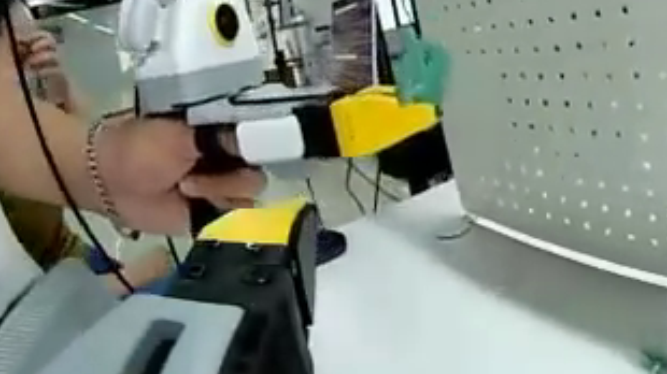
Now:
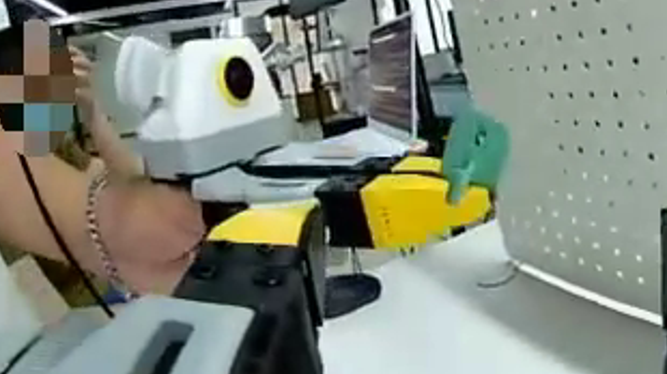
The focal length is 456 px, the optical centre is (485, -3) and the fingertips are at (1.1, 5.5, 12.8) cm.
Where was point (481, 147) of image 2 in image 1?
[428, 69]
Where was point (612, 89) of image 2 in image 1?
[554, 43]
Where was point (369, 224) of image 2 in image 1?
[336, 134]
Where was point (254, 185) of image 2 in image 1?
[241, 111]
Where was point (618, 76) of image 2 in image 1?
[559, 31]
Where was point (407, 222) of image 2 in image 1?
[368, 130]
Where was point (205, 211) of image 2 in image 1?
[198, 138]
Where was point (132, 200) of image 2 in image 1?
[130, 136]
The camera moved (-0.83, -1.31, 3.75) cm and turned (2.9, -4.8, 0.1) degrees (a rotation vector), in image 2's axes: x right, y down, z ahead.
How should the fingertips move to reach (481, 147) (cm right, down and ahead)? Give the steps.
Same point in image 1: (428, 69)
Lens distortion: small
Without the rotation = (428, 69) rotated by (-2.9, 4.8, -0.1) degrees = (466, 92)
Shift in y = 92 - 147 = -55 px
Pixels from centre = 92 - (-3) = 95 px
Depth = (focal length · move down - pixels from centre · move ahead) / shift = (456 · (-1.31) - 95 · 3.75) / (-55) = (-597.36 - 356.25) / (-55) = -953.61 / (-55) = 17.3 cm
Right of the camera ≈ -0.2 cm
Down from the camera ≈ 5.9 cm
From the fingertips = (right, down, depth) - fingertips = (-0.2, 5.9, 17.3) - (1.1, 5.5, 12.8) = (-1.3, 0.4, 4.5) cm
Between the fingers? no
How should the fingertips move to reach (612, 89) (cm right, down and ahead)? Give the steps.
Same point in image 1: (554, 43)
Lens distortion: too large to triangulate
Depth by eye ≈ 35.2 cm
Right of the camera ≈ 10.2 cm
Down from the camera ≈ 7.4 cm
From the fingertips = (right, down, depth) - fingertips = (10.2, 7.4, 35.2) - (1.1, 5.5, 12.8) = (9.1, 1.9, 22.4) cm
Between the fingers? no
